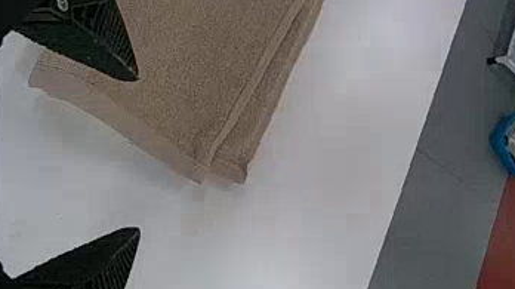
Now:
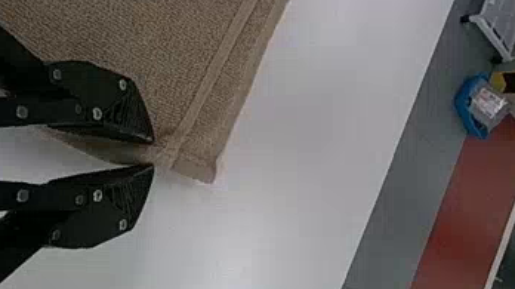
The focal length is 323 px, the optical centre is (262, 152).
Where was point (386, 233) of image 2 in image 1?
[428, 280]
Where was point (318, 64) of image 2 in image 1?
[331, 91]
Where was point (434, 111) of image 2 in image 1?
[468, 152]
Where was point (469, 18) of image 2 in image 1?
[496, 60]
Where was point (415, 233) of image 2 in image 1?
[460, 281]
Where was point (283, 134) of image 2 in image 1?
[303, 148]
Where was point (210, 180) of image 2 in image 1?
[242, 181]
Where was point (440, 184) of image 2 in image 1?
[483, 228]
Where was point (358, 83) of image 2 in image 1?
[368, 107]
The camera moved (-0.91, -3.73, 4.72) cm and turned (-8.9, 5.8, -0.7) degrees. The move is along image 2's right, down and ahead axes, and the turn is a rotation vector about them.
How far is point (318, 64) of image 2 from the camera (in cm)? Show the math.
Same point in image 1: (331, 91)
Lens distortion: small
With the camera's turn undone = (331, 91) rotated by (8.9, -5.8, 0.7) degrees = (301, 39)
Shift in y = 39 - 64 = -25 px
Pixels from centre = 39 - 152 = -113 px
Depth = (focal length * move down - pixels from centre * move ahead) / shift = (323 * (-3.73) - (-113) * 4.72) / (-25) = (-1204.79 - (-533.36)) / (-25) = -671.43 / (-25) = 26.9 cm
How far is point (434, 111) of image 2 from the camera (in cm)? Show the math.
Same point in image 1: (468, 152)
Lens distortion: small
With the camera's turn undone = (468, 152) rotated by (8.9, -5.8, 0.7) degrees = (427, 105)
Shift in x = 427 - 434 = -7 px, too small to triangulate
Depth by eye ≈ 166.4 cm
